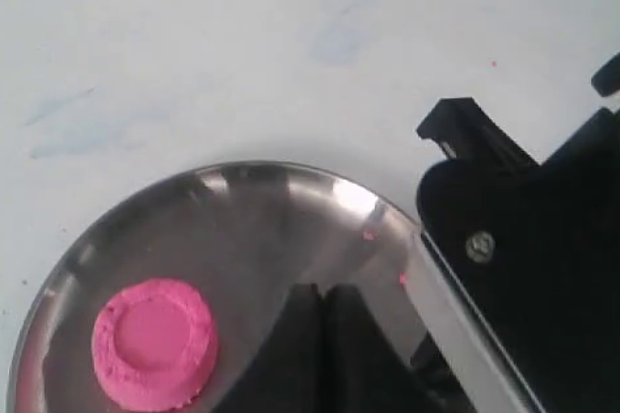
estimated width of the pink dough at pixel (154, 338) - 65 mm
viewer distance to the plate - 427 mm
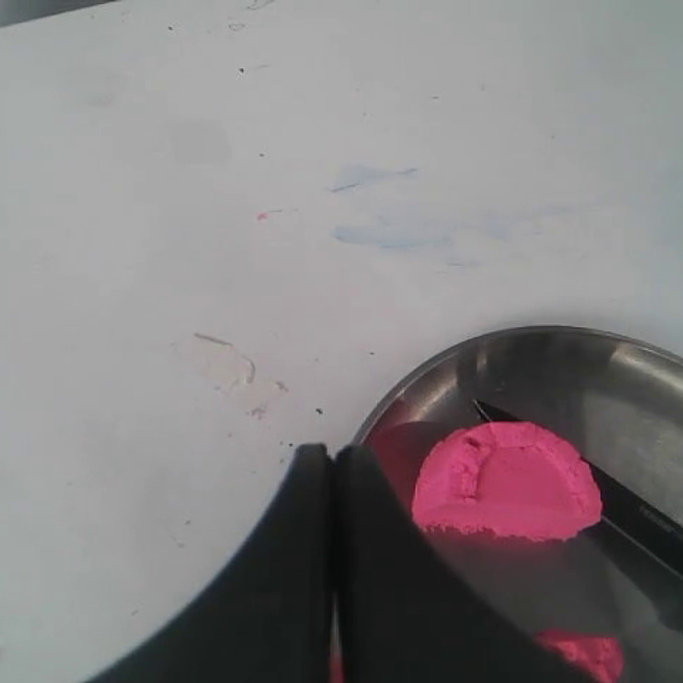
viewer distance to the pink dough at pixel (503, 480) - 275 mm
